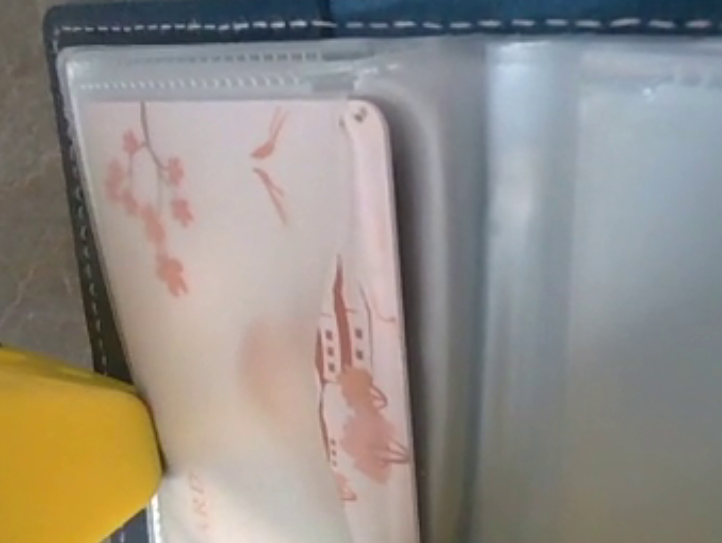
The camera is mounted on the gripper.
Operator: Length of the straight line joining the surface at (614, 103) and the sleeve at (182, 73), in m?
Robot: 0.050 metres
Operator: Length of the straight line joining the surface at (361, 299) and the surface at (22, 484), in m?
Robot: 0.051 metres
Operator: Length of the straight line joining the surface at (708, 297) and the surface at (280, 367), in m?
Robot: 0.049 metres
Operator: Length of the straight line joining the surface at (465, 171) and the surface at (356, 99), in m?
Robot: 0.012 metres
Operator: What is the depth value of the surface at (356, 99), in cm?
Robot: 7.9 centimetres
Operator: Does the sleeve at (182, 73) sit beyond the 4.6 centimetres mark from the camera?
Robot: Yes
